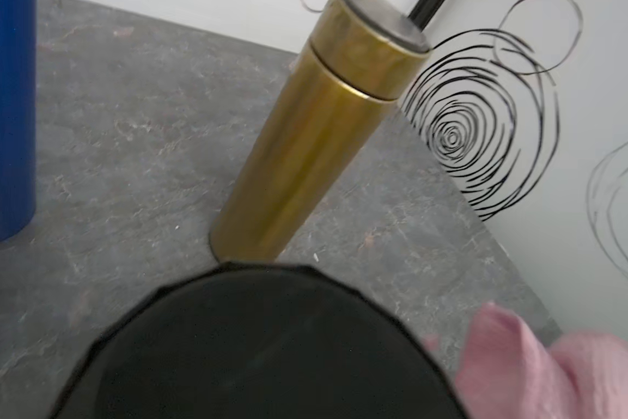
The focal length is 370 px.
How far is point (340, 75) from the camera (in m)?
0.197
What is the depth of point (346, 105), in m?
0.205
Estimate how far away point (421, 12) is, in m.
0.712
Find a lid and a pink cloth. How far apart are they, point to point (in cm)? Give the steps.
Lid: at (367, 41), depth ≈ 18.4 cm
Pink cloth: at (559, 407), depth ≈ 10.3 cm
Difference in the image plane ≈ 12.8 cm
Depth difference = 18.4 - 10.3 = 8.1 cm
Distance = √(difference in the image plane² + depth difference²) = √(12.8² + 8.1²) = 15.1 cm
